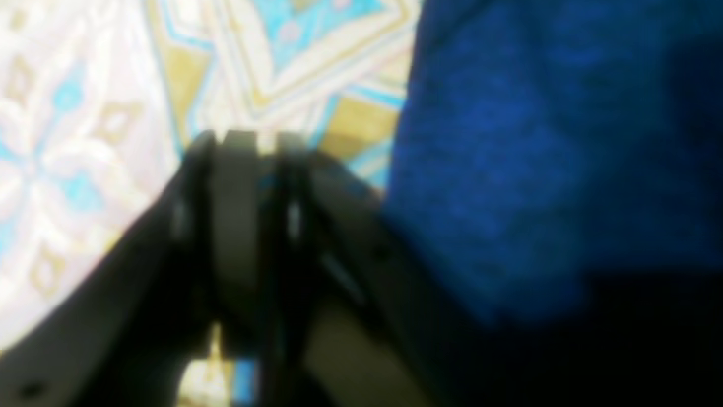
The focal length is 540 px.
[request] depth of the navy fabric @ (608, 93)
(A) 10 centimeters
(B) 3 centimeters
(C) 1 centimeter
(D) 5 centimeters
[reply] A
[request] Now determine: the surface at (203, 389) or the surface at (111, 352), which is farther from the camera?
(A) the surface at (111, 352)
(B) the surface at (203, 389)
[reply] B
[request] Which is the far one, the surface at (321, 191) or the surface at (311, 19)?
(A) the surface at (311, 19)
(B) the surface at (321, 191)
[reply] A
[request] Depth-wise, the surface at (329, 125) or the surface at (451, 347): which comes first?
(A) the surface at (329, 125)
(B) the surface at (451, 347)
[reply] B
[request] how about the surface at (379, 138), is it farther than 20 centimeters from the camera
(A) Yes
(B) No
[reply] B
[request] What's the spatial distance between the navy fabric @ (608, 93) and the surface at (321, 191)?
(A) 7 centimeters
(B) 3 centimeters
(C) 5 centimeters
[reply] C
